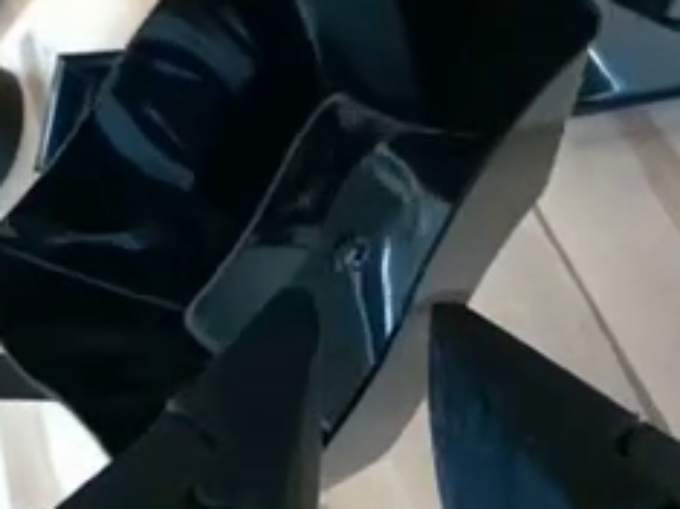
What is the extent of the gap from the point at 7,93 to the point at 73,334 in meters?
0.384

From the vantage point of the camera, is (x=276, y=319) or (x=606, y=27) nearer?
(x=276, y=319)

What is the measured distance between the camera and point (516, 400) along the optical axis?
8.1 cm

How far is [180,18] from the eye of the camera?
0.158 m

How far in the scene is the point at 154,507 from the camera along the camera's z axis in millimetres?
62

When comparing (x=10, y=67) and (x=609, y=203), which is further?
(x=10, y=67)

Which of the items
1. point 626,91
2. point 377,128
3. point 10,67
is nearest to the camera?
point 377,128

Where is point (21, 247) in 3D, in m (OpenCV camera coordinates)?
(-0.056, -0.001, 0.163)

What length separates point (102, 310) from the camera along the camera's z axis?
0.163 meters

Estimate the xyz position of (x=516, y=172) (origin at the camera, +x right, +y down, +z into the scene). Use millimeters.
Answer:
(26, -12, 138)

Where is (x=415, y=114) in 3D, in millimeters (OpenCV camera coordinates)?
(12, -23, 150)

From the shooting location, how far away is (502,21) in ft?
0.440

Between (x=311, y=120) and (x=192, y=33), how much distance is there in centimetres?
2.6

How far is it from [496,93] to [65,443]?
0.359m

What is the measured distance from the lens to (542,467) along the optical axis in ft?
0.236

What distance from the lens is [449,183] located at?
14.3 centimetres

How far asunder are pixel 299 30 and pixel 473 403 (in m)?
0.090

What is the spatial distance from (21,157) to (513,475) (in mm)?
473

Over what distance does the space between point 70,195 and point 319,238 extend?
1.78 inches

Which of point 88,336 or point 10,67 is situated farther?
point 10,67

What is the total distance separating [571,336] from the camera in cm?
28.3

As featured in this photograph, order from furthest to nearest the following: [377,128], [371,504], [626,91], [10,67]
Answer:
[10,67] → [371,504] → [626,91] → [377,128]

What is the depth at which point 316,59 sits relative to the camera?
15.9cm
